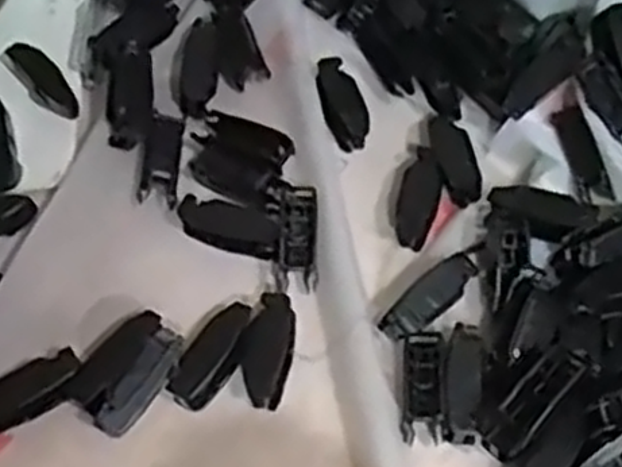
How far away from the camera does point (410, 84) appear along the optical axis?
1.565 ft

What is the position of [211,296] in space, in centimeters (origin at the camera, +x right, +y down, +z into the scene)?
(-4.5, 2.9, 43.8)

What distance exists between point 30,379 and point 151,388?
0.174ft

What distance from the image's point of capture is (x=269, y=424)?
40.4 centimetres

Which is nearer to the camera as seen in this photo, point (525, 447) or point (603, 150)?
point (525, 447)

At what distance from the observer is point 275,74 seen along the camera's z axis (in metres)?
0.488

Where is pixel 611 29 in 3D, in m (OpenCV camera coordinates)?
(0.136, -0.092, 0.427)

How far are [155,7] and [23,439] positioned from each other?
22.6 cm

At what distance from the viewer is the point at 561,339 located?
15.21 inches

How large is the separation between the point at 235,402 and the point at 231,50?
18.9 cm

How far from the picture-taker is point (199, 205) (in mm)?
445

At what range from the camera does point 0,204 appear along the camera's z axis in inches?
18.05

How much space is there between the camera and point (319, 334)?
0.420 m

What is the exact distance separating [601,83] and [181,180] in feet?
0.653

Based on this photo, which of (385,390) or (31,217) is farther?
(31,217)

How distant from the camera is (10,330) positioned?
425 mm

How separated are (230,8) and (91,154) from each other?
0.349ft

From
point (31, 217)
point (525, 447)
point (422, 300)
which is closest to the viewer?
point (525, 447)

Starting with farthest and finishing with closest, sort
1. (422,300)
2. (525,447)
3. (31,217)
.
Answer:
(31,217) → (422,300) → (525,447)

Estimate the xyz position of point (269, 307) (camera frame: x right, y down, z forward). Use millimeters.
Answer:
(-18, 32, 415)

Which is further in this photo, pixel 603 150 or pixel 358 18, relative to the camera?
pixel 358 18

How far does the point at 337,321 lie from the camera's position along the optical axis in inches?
16.36

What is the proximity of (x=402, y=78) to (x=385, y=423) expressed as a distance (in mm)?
180
